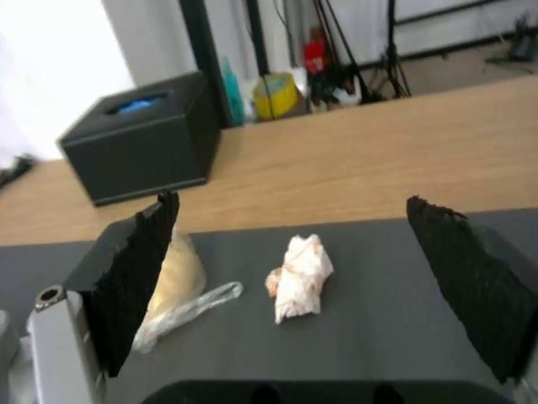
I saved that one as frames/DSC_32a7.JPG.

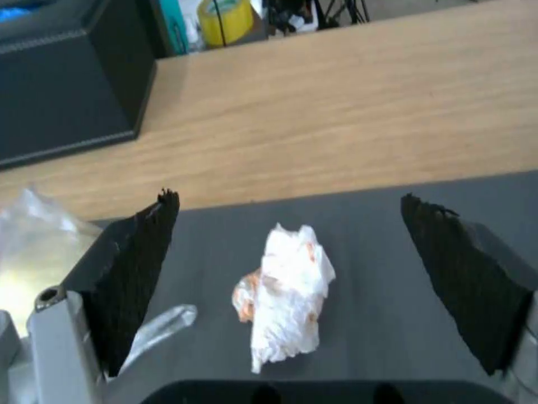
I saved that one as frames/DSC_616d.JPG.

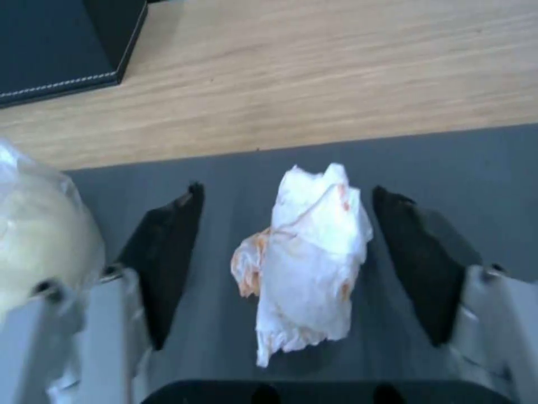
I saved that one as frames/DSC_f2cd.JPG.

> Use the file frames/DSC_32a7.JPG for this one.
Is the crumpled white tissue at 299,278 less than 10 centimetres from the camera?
no
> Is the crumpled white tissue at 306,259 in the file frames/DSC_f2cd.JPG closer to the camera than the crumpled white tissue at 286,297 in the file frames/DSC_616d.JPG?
yes
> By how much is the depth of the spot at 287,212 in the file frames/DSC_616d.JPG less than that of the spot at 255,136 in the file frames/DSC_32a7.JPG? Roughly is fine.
26 centimetres
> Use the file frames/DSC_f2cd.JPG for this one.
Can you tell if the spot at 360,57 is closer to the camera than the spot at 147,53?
yes
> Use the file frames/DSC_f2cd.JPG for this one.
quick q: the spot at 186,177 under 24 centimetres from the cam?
yes
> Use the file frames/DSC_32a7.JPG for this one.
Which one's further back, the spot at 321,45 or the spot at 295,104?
the spot at 321,45
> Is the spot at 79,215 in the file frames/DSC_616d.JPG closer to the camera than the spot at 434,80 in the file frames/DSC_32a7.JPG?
yes
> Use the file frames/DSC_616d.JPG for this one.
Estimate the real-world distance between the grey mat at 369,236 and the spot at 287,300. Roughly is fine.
8 centimetres
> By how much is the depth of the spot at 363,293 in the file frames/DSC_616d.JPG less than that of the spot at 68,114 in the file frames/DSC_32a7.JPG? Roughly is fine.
39 centimetres
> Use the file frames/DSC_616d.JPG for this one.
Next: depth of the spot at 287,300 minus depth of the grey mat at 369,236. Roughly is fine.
-5 centimetres
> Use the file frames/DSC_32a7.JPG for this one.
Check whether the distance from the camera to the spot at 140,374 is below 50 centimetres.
yes
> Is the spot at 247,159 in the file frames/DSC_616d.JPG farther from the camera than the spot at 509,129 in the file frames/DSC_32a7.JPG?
no
